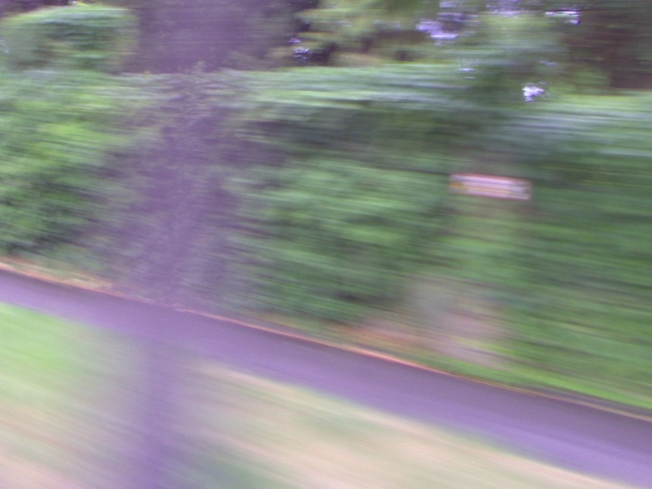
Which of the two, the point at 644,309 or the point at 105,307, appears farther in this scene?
the point at 105,307

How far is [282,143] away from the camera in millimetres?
7435

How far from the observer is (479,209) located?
6.61m

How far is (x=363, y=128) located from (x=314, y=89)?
2.54 feet

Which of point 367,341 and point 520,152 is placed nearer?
point 520,152

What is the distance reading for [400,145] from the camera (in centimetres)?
700

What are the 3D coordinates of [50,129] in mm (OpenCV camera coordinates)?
(-3652, -1476, 8294)

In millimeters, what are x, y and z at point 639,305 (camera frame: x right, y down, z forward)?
(2612, 483, 6199)

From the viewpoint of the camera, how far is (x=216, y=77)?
2115mm

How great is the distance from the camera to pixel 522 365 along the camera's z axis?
21.2ft

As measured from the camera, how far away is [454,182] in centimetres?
682

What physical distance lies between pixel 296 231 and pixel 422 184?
1.44 metres

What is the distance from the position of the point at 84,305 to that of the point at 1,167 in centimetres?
266

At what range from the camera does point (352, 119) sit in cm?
722

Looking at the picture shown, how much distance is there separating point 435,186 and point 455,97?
2.82 ft

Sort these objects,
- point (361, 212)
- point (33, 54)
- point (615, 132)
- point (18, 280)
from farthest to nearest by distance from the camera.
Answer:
point (33, 54) > point (18, 280) > point (361, 212) > point (615, 132)

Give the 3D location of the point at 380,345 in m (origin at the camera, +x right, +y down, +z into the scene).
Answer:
(0.51, 0.96, 6.86)

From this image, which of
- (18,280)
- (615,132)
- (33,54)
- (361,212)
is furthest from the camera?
(33,54)

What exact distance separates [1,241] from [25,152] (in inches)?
49.4

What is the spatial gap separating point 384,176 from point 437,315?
1434 mm

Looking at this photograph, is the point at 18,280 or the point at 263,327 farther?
the point at 18,280

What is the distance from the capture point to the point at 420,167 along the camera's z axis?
6960 millimetres

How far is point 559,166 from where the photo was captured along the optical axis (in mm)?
6395
